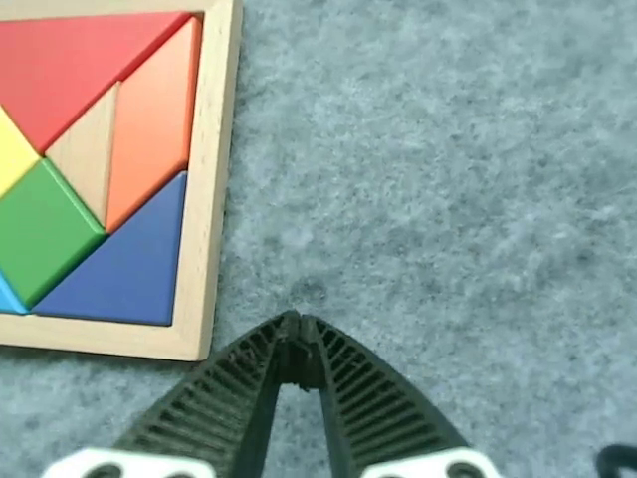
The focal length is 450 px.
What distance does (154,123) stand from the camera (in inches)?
5.57

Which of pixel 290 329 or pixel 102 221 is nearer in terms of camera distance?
pixel 290 329

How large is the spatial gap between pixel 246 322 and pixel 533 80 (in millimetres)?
112

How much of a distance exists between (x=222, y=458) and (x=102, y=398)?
0.266ft

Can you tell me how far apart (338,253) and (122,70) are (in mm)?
92

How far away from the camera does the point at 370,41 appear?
0.143m

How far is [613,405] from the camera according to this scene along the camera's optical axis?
0.392 feet

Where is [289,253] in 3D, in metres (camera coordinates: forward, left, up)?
(0.137, 0.012, -0.004)

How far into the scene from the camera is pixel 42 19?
155mm

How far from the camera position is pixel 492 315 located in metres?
0.126

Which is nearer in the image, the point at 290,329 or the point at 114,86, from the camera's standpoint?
the point at 290,329

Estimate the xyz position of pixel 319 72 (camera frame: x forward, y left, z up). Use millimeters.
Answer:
(144, 2, 54)

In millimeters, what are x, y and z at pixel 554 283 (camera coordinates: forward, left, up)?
(125, -63, -12)

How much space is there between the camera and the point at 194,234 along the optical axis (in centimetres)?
13.6

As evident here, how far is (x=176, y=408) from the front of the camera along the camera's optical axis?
0.089 metres

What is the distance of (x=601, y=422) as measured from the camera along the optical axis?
0.119m

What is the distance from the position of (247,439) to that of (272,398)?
0.071ft

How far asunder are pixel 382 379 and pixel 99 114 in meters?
0.121

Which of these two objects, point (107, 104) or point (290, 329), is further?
point (107, 104)

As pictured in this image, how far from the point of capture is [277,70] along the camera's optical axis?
14.7 centimetres

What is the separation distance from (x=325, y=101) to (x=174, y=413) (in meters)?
0.099
